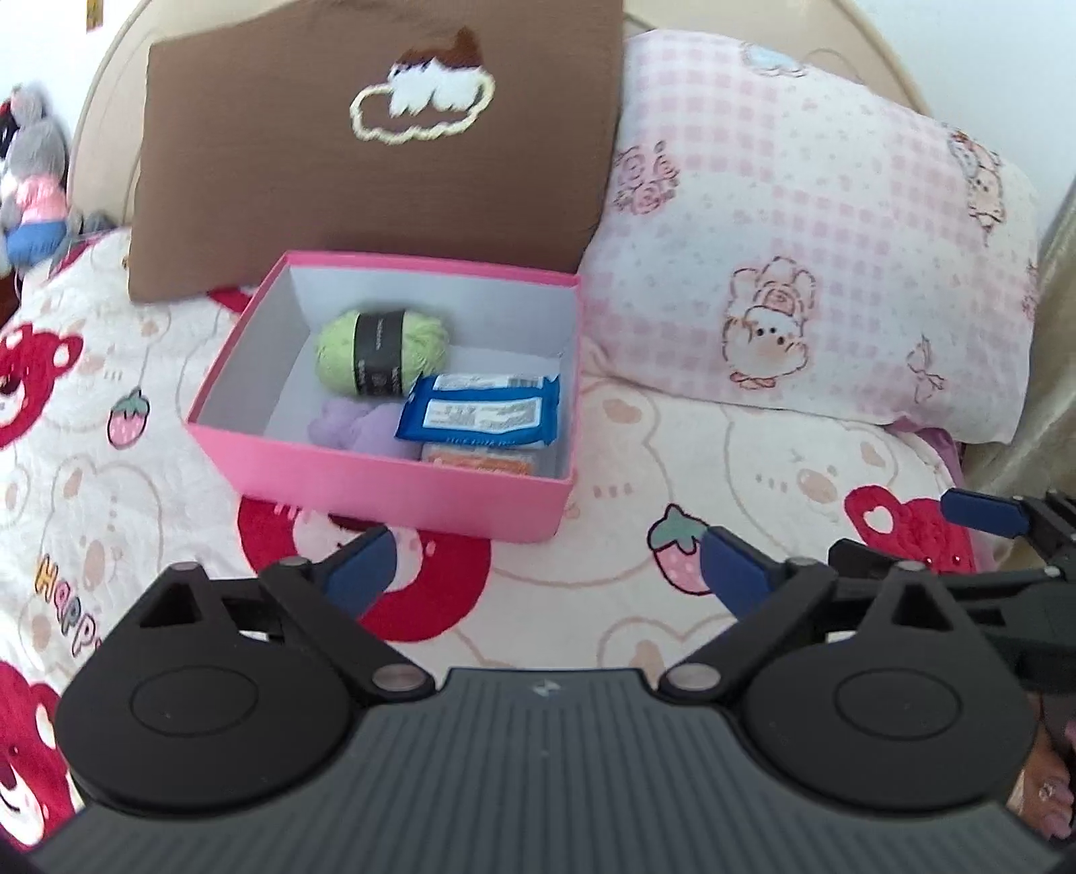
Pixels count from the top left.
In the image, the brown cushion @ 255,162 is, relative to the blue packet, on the left.
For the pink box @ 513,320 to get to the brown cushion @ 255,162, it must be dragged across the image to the left.
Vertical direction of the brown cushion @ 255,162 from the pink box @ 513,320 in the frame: up
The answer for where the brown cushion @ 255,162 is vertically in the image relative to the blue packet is up.
